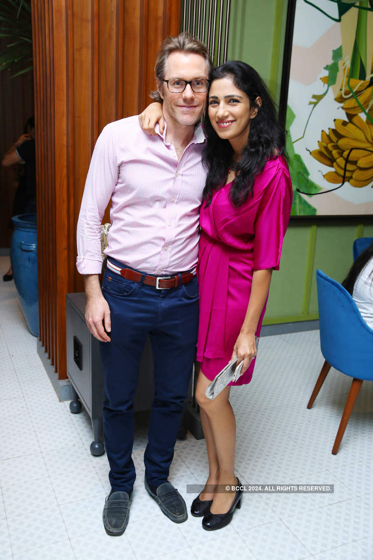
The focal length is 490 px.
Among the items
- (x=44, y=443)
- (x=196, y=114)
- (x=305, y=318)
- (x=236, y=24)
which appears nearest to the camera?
(x=196, y=114)

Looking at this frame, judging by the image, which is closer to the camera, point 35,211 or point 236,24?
point 236,24

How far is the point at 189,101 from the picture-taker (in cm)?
165

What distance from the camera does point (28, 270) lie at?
3.58 metres

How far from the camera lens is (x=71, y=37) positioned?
237 centimetres

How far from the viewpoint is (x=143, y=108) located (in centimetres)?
261

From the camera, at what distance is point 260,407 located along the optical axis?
112 inches

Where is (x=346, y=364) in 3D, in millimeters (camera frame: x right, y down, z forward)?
(802, 421, 2473)

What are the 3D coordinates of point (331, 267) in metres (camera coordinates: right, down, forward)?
(1.23, -0.10, 4.19)

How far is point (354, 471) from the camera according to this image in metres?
2.33

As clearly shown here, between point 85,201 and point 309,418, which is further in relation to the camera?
point 309,418

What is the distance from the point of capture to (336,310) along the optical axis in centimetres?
244

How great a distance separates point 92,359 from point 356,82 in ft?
9.64

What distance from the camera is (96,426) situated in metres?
2.32

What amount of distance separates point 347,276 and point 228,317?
112 cm

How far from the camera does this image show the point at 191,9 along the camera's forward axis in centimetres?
252

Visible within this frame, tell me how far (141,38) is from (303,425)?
2197 mm

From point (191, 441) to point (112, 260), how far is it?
116cm

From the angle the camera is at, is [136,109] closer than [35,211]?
Yes

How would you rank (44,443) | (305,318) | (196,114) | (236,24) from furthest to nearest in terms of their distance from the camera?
(305,318) > (236,24) > (44,443) > (196,114)

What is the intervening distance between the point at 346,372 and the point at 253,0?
8.11ft

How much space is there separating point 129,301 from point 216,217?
1.40 feet

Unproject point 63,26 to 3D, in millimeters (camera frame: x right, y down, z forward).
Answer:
(-585, -1207, 2352)
